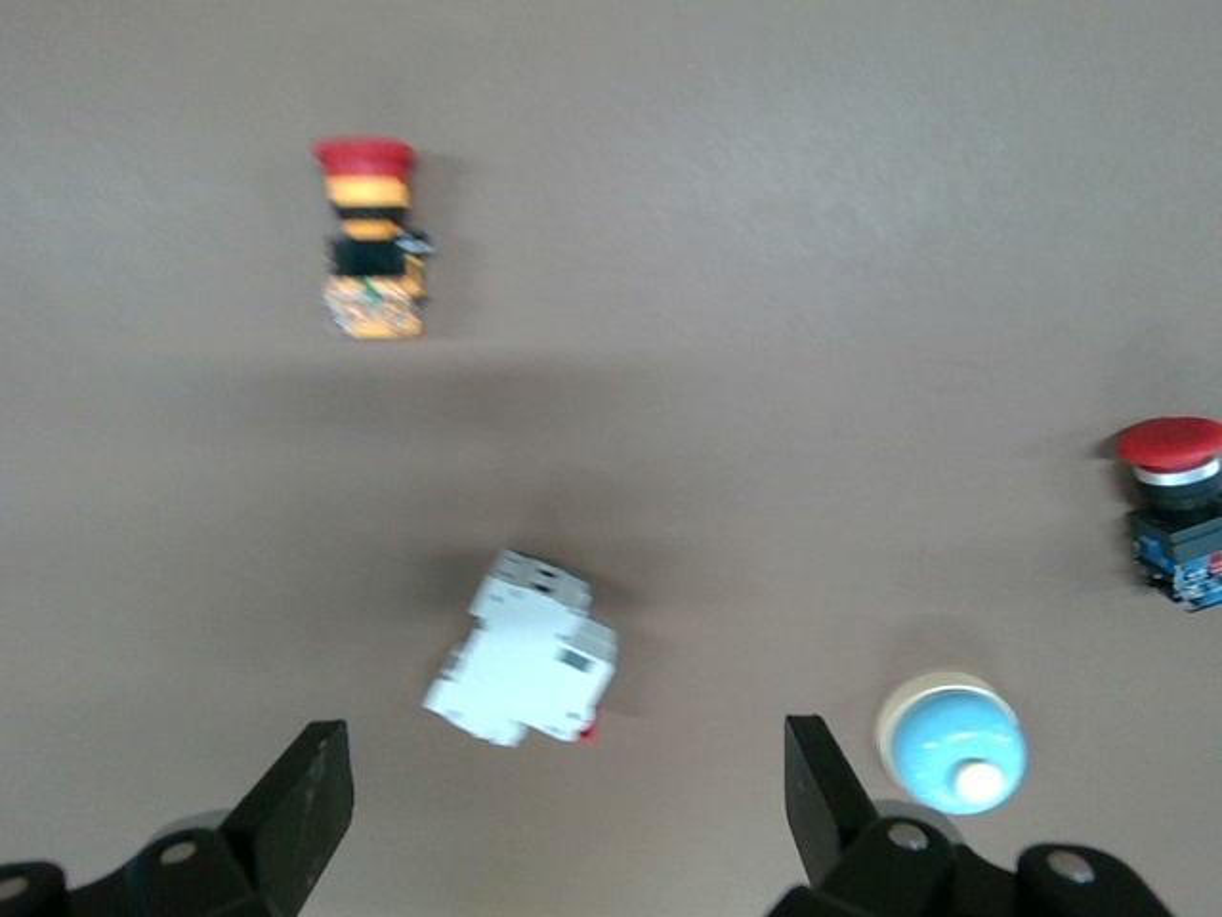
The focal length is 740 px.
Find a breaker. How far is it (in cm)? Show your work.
Location: (522, 650)
Edge pixels: (492, 743), (574, 576)
Span in the image = √((574 - 492)² + (743 - 576)²) = 186 px
Actual span ≈ 8.4 cm
Depth = focal length · actual span / span in the image = 740 · 8.4 / 186 = 33.4 cm
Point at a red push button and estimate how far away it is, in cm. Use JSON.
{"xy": [1171, 507], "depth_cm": 30.9}
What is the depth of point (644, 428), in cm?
33.6
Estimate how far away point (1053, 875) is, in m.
0.094
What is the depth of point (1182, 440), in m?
0.303
